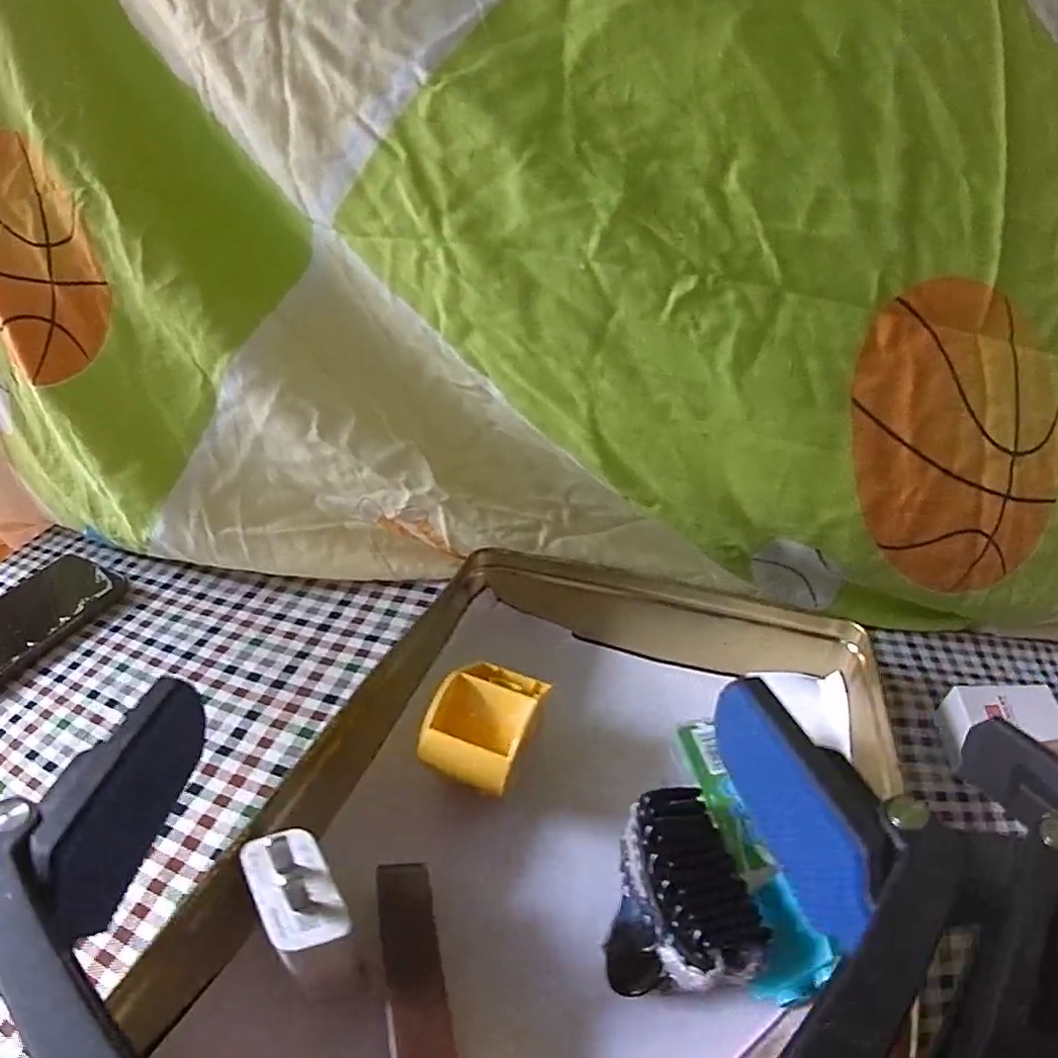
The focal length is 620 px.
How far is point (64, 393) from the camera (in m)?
0.298
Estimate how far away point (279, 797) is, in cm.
16.7
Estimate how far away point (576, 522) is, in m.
0.332
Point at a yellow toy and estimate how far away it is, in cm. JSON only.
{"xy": [483, 707], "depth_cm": 20.5}
